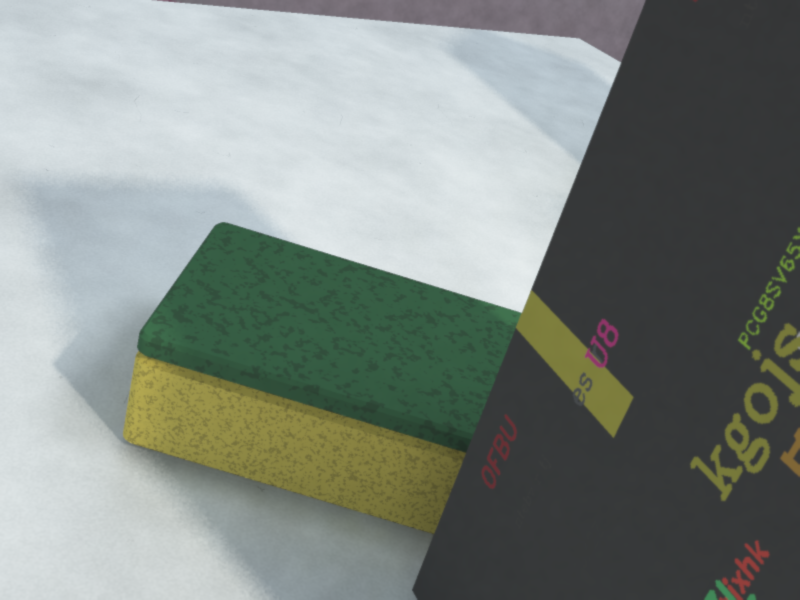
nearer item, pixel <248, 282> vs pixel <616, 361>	pixel <616, 361>
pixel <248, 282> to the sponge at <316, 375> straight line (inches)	1.6
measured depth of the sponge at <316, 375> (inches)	9.3
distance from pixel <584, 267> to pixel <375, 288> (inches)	4.4
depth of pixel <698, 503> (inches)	6.0
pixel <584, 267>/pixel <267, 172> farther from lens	pixel <267, 172>
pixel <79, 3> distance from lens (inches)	20.6
